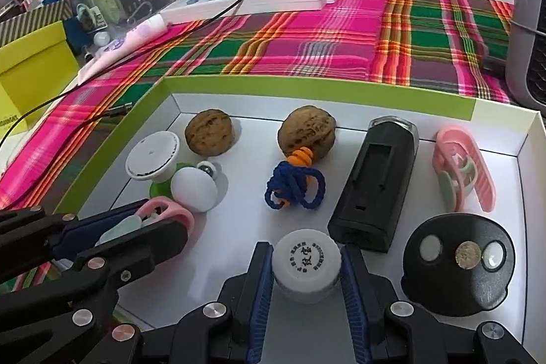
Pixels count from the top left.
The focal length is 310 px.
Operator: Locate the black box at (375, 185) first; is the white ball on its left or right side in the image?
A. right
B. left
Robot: B
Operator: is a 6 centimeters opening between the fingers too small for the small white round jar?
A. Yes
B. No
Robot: B
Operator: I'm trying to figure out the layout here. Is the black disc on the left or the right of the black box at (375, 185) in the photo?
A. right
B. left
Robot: A
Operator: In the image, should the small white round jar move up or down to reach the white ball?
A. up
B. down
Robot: A
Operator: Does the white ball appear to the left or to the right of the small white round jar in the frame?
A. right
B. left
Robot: B
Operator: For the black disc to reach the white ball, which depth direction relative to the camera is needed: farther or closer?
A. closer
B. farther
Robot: B
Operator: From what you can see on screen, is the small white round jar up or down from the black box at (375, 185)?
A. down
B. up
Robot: A
